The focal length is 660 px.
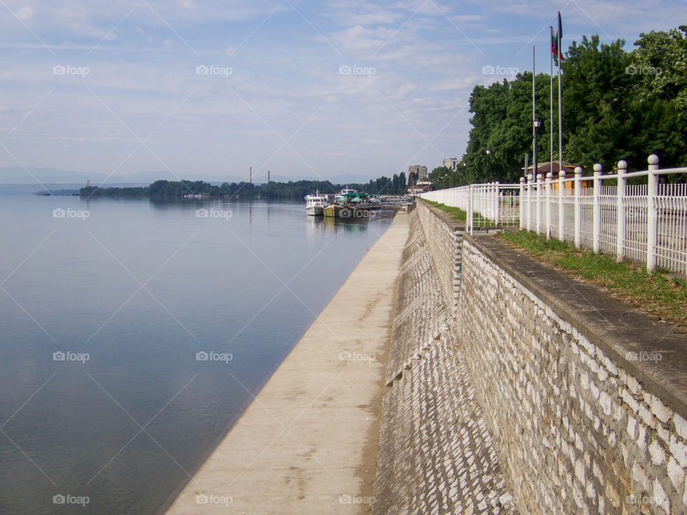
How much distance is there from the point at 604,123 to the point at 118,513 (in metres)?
33.2

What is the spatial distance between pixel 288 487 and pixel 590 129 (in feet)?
104

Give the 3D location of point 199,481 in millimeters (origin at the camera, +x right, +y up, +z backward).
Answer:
(-2545, -3960, -11641)

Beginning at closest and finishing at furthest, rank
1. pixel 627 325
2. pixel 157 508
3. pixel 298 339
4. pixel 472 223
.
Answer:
pixel 627 325
pixel 157 508
pixel 472 223
pixel 298 339

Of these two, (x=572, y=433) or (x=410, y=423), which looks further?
(x=410, y=423)

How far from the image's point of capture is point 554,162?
35906mm

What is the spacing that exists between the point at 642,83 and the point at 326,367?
2852 cm

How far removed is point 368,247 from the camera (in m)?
60.2

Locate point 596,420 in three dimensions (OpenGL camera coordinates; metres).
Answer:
(1.71, -1.10, -4.45)

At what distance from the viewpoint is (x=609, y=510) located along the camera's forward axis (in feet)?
13.4

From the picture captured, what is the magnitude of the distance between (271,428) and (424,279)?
12.3 metres

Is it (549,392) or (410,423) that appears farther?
(410,423)

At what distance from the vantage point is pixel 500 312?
8773 millimetres

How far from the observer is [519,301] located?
24.8 feet

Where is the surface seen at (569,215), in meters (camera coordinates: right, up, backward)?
(3.70, 0.68, -10.78)

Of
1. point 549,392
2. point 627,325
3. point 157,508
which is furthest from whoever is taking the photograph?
point 157,508

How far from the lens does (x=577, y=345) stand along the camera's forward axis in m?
5.11

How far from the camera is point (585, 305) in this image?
18.4 ft

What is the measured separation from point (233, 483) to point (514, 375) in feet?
19.9

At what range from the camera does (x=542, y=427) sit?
5980 millimetres

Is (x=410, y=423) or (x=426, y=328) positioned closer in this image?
(x=410, y=423)

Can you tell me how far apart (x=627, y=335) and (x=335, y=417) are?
1030 centimetres

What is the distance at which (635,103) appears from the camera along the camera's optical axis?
118 ft
